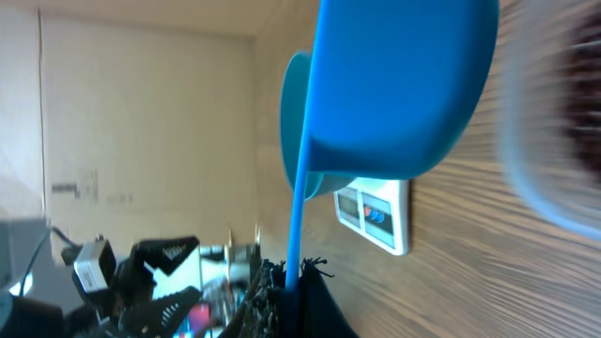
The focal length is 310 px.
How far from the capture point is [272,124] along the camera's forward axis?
897 mm

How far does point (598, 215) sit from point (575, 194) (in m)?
0.015

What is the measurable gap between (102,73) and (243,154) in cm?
49.9

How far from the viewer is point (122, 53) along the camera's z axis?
36.35 inches

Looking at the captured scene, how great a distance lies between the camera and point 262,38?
3.289ft

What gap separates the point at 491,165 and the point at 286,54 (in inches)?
23.67

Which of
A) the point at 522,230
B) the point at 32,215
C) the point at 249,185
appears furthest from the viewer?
the point at 249,185

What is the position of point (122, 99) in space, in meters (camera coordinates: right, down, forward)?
(-0.538, -0.210, 0.930)

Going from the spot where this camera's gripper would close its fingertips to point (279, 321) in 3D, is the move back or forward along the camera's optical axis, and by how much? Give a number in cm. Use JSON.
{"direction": "back", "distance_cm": 3.3}

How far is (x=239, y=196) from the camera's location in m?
1.119

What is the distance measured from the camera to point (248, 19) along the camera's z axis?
3.044 ft

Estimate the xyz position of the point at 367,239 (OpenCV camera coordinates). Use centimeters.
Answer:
(9.5, 9.9, 41.5)

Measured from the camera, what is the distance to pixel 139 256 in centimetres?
40.5

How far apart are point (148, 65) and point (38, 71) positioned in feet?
0.924

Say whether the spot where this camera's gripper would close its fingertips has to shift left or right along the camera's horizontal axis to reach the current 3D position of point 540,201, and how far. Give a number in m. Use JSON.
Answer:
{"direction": "right", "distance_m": 0.163}

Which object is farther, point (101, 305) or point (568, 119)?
point (101, 305)

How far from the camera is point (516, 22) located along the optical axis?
8.41 inches

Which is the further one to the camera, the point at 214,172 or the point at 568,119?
the point at 214,172

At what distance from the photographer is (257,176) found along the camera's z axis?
1.142 m

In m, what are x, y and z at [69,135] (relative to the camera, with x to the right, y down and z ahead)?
(-0.660, -0.092, 0.875)

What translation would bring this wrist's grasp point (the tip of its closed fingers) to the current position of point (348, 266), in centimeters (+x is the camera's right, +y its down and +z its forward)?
(7.9, 11.8, 37.8)

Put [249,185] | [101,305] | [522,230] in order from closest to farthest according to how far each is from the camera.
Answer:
[522,230] → [101,305] → [249,185]

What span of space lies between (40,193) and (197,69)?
0.589m

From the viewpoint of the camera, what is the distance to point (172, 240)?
425 mm

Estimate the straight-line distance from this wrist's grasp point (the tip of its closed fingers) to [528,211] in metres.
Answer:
0.198

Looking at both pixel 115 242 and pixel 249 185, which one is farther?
pixel 249 185

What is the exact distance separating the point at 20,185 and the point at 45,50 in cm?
38.3
